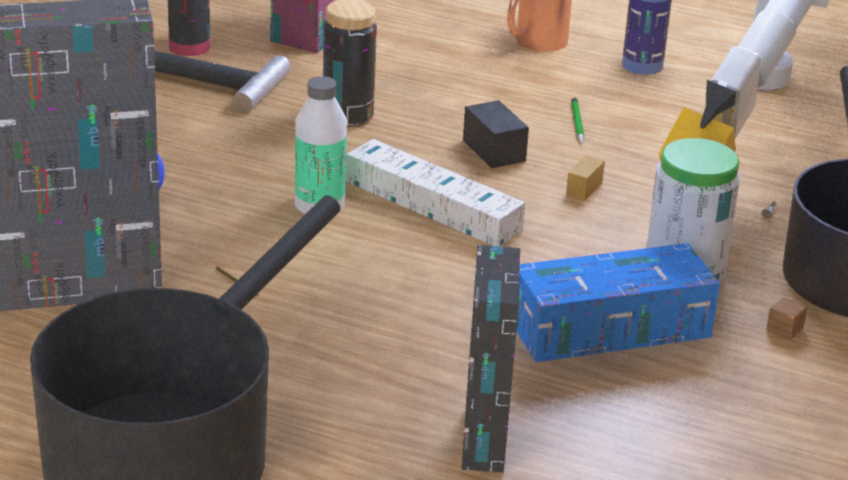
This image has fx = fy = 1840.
Is the camera more than 500cm away from the block located at column 585, row 177?
[a] No [b] Yes
[a]
Where along the depth axis is the cube located at column 786, row 318, counting from the camera?
[a] 1415cm [b] 181cm [c] 359cm [d] 713cm
[b]
is the jar located at column 696, row 200 nearer to camera compared to the pen located at column 577, row 119
[a] No [b] Yes
[b]
From where the camera is, is the surface at column 53, row 476 the more distant one compared to the surface at column 733, row 279?
[a] No [b] Yes
[a]
How distant is the cube located at column 786, row 318 from the block located at column 585, row 177?
[a] 10cm [b] 31cm [c] 17cm
[b]
how far is the jar located at column 696, row 200 from the pen located at column 577, row 119 in real life
[a] 8cm [b] 18cm [c] 39cm [d] 83cm
[c]
